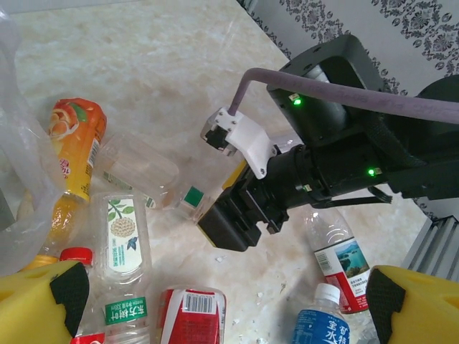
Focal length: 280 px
The orange-labelled bottle, when compared with the barcode in the photo, sits on the left.
Considering only the image's vertical axis, the way the barcode lies from the orange-labelled bottle is down.
